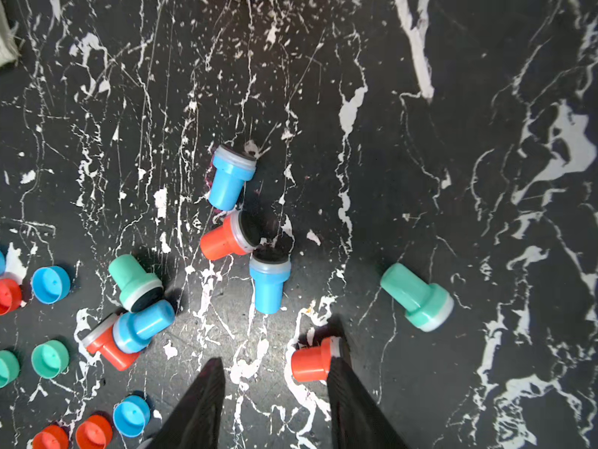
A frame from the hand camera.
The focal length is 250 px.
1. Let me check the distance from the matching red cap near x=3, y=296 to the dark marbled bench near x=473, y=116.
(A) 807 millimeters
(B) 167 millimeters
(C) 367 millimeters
C
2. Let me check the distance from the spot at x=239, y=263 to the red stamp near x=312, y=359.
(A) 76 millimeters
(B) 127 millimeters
A
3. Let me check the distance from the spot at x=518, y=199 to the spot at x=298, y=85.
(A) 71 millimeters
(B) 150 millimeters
B
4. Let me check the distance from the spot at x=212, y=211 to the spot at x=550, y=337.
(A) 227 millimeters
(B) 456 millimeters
A
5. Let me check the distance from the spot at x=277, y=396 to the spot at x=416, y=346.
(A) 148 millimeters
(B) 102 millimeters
B
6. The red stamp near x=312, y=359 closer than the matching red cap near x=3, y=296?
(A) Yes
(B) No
A
